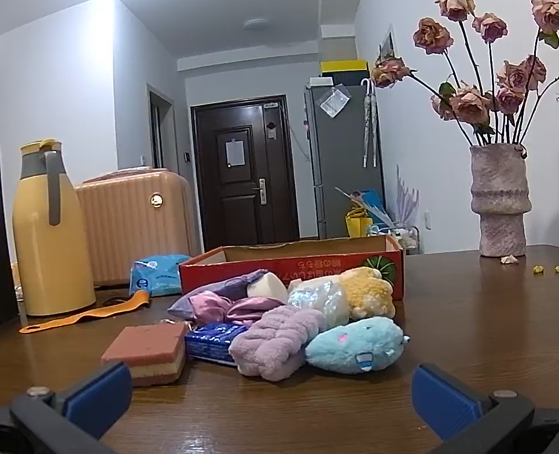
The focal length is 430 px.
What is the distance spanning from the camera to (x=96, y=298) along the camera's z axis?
789 mm

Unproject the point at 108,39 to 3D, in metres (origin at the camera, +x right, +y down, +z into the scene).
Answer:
(-1.318, -1.497, 2.958)

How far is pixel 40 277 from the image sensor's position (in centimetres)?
65.6

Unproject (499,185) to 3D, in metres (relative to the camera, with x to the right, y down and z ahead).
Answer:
(0.451, -0.093, 0.801)

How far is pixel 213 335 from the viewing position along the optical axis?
1.385 feet

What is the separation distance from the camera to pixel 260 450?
0.25 m

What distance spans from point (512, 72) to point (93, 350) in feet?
2.74

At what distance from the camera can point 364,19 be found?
3260 millimetres

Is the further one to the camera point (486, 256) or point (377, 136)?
point (377, 136)

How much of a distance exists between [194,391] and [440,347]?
9.34 inches

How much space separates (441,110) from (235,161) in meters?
4.39

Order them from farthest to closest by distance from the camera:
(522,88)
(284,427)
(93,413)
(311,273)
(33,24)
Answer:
(33,24)
(522,88)
(311,273)
(284,427)
(93,413)

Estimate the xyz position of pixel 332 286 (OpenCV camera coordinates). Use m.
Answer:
(0.057, 0.064, 0.459)

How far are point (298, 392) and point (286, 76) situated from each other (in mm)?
5116

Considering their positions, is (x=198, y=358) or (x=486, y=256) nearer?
(x=198, y=358)

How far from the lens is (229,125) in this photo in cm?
514.6

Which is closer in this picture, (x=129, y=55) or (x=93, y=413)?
(x=93, y=413)

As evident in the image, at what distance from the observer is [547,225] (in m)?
0.97

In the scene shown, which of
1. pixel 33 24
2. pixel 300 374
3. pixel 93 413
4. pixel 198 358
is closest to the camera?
pixel 93 413

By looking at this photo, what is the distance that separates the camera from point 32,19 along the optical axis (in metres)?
2.97

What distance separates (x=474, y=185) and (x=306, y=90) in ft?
9.09

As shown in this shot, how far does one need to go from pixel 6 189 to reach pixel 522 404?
3773 millimetres

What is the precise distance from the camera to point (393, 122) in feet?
9.00
